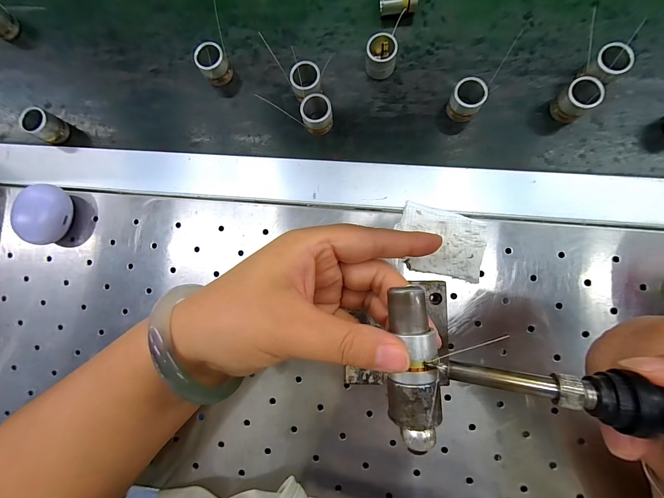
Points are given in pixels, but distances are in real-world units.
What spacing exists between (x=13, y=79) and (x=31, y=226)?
6.33 inches

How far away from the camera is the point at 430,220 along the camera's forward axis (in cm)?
22.6

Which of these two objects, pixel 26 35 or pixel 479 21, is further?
pixel 26 35

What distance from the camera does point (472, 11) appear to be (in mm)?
251

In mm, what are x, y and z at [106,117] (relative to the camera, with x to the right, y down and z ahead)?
(-213, -124, 272)

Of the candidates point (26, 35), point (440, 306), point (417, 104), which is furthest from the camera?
point (26, 35)

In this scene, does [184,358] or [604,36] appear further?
[604,36]

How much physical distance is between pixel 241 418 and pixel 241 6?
1.210 ft

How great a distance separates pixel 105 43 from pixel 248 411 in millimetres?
365

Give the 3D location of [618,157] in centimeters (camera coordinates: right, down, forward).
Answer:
(22.5, -7.2, 22.7)

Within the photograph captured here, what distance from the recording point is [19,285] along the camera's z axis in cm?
26.0

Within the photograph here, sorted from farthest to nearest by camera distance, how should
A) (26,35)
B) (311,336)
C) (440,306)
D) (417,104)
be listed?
(26,35) > (417,104) > (440,306) > (311,336)

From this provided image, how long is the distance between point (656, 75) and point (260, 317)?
1.170 feet

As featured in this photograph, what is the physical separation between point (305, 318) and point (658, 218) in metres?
0.274

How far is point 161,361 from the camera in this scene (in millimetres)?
145

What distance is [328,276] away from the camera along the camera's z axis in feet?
0.540

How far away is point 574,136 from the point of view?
0.233m

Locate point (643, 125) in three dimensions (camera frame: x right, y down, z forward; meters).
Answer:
(0.248, -0.098, 0.230)

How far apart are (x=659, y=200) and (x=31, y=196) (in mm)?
500

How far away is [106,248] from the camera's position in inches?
10.61

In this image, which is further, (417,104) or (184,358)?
(417,104)

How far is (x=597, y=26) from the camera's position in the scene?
0.786 feet

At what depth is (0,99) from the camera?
278 mm
